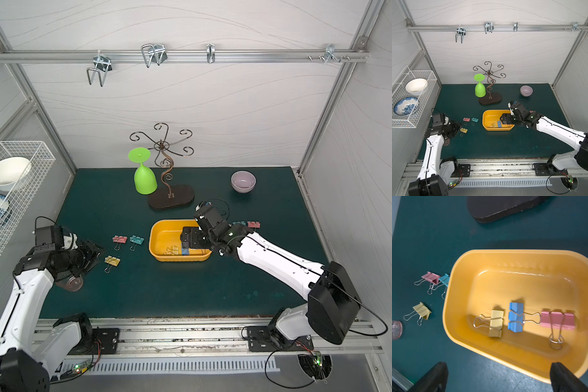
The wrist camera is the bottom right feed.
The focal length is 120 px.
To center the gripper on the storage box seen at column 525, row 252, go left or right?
Right.
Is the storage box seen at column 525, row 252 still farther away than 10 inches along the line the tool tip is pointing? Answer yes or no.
No.
